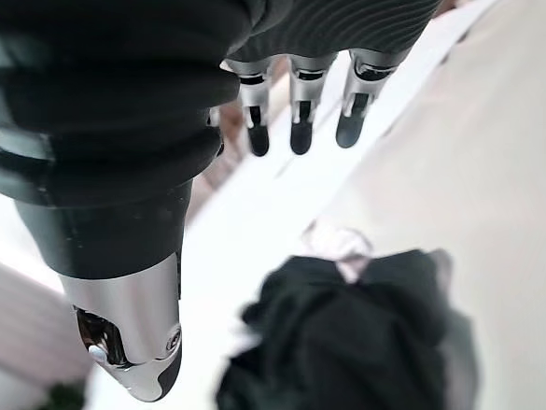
Range to the point at (515, 247) in millimeters?
=> The camera depth at the point at (515, 247) is 264mm.
Range to the point at (161, 348) in millimeters?
=> The camera depth at the point at (161, 348) is 77mm.
Range to the point at (252, 84) in millimeters?
=> The camera depth at the point at (252, 84) is 139mm.
Range to the point at (458, 96) in millimeters?
=> The camera depth at the point at (458, 96) is 440mm.
Range to the point at (299, 151) in millimeters?
=> The camera depth at the point at (299, 151) is 186mm.
Range to the point at (163, 402) in millimeters?
=> The camera depth at the point at (163, 402) is 520mm.
